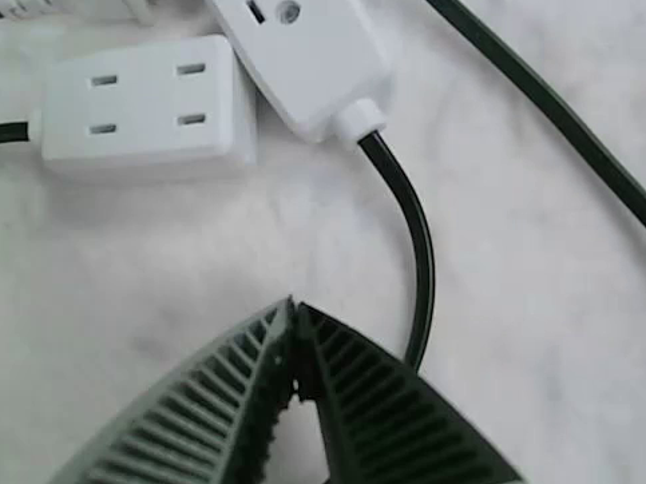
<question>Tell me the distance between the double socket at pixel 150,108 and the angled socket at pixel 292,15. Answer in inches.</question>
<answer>1.5</answer>
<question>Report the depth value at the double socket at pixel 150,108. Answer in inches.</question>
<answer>5.4</answer>
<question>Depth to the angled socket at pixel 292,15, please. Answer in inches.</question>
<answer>5.4</answer>
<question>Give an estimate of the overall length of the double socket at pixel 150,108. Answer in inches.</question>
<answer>2.0</answer>
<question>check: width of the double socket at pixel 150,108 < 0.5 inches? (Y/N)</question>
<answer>N</answer>
